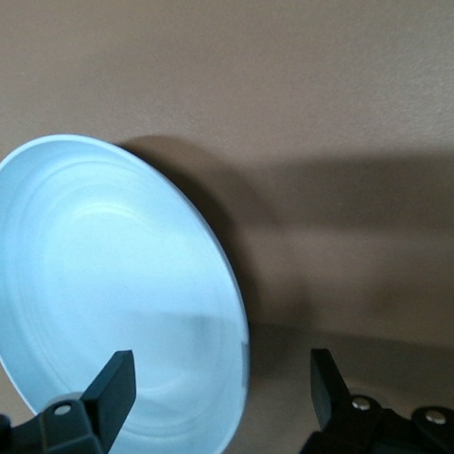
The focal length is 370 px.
| the light blue plate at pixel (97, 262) from gripper fingertips | 10.6 centimeters |
